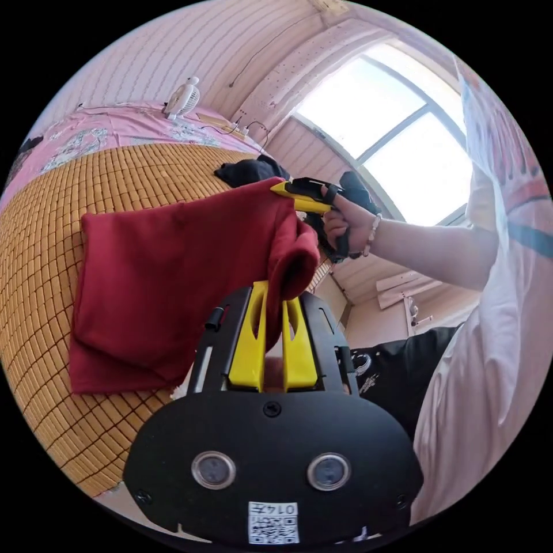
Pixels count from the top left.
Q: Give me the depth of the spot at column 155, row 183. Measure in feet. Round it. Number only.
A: 1
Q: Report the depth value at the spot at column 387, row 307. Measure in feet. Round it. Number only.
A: 5
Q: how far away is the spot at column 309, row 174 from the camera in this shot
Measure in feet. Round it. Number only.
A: 5
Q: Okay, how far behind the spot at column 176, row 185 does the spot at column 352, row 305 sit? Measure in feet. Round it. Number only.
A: 5
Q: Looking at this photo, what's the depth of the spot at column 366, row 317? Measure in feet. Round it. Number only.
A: 5
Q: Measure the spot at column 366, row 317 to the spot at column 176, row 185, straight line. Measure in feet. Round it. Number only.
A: 6
